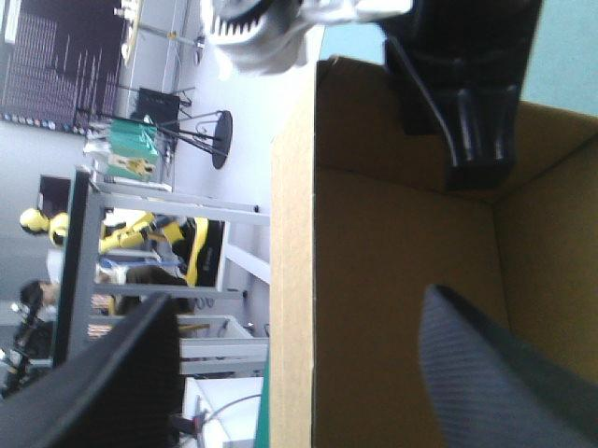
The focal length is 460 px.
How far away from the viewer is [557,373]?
7.8 centimetres

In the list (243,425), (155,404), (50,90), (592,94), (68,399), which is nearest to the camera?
(68,399)

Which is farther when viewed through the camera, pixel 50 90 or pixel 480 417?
pixel 50 90

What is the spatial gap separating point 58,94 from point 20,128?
468mm

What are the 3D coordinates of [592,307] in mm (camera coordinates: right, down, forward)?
(163, 59, 255)

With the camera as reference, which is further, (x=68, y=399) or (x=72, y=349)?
(x=72, y=349)

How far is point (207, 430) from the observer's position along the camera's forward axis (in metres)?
1.614

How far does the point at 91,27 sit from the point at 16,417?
4985 millimetres

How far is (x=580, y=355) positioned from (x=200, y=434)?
1658 millimetres

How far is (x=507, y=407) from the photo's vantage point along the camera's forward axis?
7.7cm

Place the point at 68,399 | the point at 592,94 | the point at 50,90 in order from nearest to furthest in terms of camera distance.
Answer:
the point at 68,399 < the point at 592,94 < the point at 50,90

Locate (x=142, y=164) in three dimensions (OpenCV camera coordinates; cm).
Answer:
(-120.7, -28.2, 366.9)

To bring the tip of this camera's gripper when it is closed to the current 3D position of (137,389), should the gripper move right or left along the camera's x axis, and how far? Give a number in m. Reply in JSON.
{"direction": "left", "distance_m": 0.033}

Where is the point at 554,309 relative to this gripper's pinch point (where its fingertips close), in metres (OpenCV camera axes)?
(0.150, 0.033, 0.153)

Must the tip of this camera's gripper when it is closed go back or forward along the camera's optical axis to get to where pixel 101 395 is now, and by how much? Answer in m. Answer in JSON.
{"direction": "back", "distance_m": 0.042}

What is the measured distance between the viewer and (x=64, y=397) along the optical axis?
0.235 ft

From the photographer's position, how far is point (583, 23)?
11.36 inches

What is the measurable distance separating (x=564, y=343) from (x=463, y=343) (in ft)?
0.707

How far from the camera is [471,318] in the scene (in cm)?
9.7

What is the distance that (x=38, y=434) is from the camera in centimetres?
6.1

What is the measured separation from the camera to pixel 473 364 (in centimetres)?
9.0

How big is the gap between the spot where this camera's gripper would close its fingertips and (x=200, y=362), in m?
2.080

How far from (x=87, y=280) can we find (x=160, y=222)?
5.896 feet

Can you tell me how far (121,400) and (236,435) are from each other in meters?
1.599

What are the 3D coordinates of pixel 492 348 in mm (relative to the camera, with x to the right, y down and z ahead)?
(36, 27, 86)

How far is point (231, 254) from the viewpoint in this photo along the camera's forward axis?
9.393ft

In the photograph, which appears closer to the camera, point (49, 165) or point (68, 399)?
point (68, 399)
